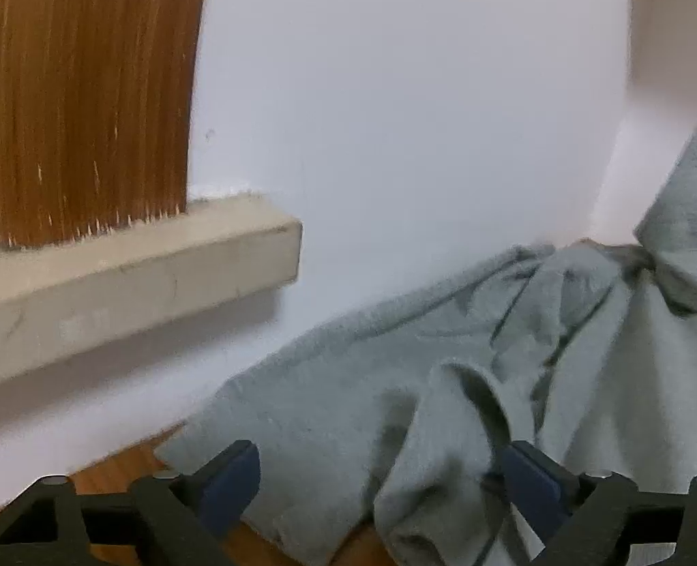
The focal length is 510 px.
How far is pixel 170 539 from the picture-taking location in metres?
0.073

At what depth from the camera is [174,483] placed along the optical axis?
0.096 metres

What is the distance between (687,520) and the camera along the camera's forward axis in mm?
67

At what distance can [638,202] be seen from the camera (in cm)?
56.4

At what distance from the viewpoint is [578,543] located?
67 mm

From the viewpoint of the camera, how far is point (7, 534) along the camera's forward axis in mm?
67

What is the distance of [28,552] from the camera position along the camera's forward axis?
0.198 feet
